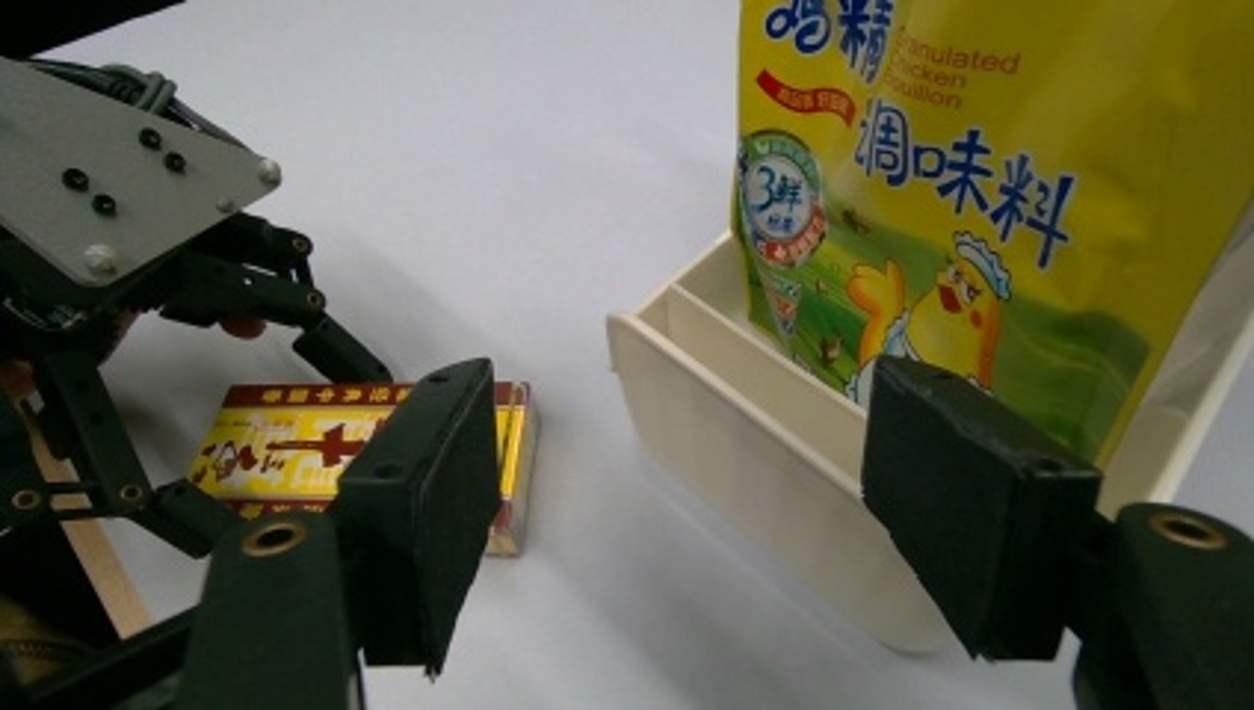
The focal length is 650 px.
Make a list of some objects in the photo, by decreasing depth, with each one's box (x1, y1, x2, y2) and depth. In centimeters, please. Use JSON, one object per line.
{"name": "yellow red small box", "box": [189, 382, 538, 556], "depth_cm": 23.1}
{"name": "white plastic storage box", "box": [606, 234, 1254, 651], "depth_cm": 15.2}
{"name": "yellow seasoning bag", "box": [731, 0, 1254, 464], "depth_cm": 11.9}

